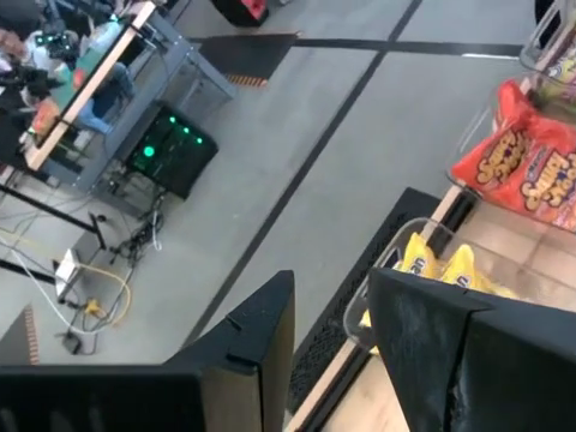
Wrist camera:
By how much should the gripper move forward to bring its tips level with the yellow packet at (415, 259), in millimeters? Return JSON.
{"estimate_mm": 315}
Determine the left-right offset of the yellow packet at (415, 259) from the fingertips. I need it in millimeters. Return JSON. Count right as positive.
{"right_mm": 132}
